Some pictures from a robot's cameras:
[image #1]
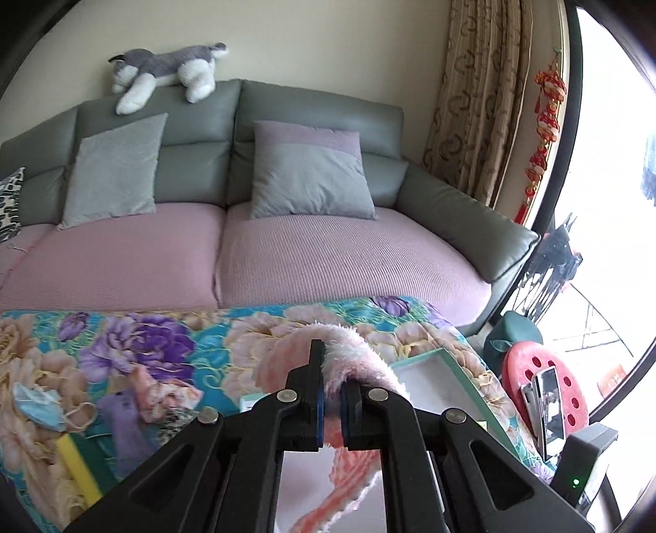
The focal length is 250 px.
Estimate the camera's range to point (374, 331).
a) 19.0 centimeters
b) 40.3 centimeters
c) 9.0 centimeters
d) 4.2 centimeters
b

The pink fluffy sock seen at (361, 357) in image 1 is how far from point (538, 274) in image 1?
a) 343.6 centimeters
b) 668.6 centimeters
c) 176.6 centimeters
c

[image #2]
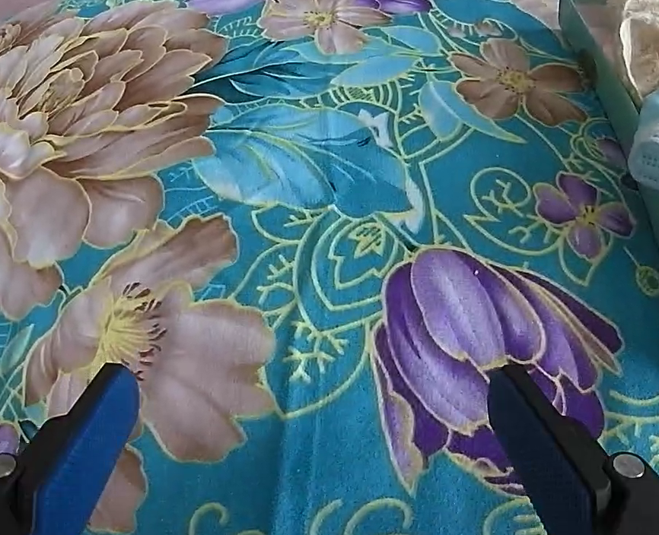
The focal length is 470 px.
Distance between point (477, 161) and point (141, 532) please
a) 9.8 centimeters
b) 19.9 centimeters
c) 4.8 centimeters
b

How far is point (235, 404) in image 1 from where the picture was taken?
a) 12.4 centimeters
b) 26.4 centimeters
b

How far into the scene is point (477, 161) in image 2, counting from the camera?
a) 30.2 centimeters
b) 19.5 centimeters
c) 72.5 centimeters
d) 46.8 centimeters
b

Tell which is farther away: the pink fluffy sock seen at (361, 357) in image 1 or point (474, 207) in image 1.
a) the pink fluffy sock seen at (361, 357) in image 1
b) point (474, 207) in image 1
b

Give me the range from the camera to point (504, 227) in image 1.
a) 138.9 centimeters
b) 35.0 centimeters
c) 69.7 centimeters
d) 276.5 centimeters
c

